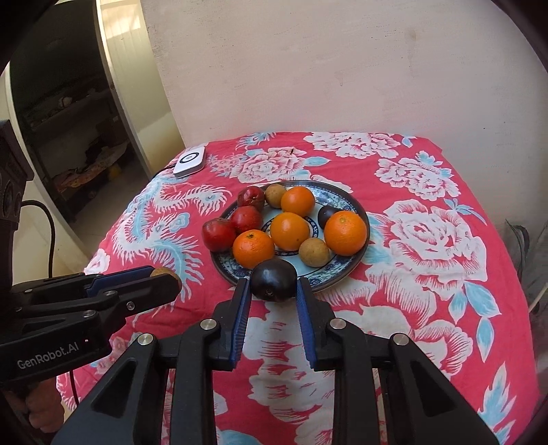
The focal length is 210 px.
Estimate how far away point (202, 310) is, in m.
0.16
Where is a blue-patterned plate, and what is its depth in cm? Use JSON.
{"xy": [339, 266], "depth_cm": 15.8}
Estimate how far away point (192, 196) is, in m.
0.29
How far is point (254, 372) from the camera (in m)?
0.12
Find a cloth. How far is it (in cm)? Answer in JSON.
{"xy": [434, 277], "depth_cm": 13.7}
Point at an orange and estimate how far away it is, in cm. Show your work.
Position in the image: (345, 232)
Opposite edges: (329, 217), (360, 248)
Span in pixels = sqrt((360 - 329)^2 + (248 - 217)^2) = 44 px
Actual span ≈ 3.3 cm
Depth = focal length * actual span / span in pixels = 210 * 3.3 / 44 = 15.8 cm
